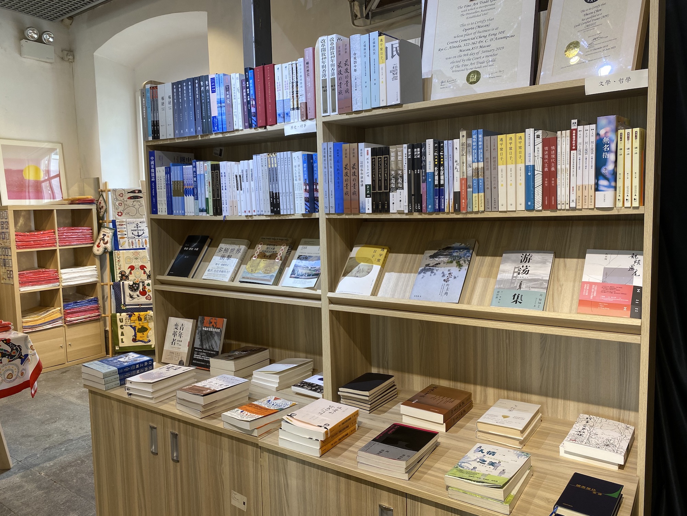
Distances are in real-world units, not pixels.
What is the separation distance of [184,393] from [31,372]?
4.70ft

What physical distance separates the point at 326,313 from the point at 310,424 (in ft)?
1.48

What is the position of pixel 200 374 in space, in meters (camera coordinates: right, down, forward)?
(-0.70, 0.57, 2.56)

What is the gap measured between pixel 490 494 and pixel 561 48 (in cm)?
133

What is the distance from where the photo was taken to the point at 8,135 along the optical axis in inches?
200

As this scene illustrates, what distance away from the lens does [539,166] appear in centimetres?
157

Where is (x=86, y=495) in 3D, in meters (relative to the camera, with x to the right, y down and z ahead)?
(-1.47, 1.36, 2.97)

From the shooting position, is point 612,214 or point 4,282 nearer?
point 612,214

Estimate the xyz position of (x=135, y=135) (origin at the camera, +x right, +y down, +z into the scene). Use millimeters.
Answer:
(-2324, -1370, 5789)

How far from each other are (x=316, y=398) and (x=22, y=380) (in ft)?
6.15

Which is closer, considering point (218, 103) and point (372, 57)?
point (372, 57)

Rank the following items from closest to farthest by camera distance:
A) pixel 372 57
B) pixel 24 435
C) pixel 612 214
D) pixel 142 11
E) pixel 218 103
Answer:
pixel 612 214, pixel 372 57, pixel 218 103, pixel 24 435, pixel 142 11

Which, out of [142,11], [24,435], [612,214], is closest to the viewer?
[612,214]

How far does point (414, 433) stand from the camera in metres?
1.75

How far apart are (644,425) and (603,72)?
1.01 m

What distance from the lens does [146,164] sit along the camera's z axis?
2.60 metres

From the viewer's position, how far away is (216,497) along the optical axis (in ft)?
6.85

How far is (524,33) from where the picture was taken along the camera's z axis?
167 centimetres

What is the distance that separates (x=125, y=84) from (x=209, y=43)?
258 cm

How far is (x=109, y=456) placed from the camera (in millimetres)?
2496

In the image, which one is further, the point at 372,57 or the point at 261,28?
the point at 261,28

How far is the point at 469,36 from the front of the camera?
178cm

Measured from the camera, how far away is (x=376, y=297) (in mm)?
1942
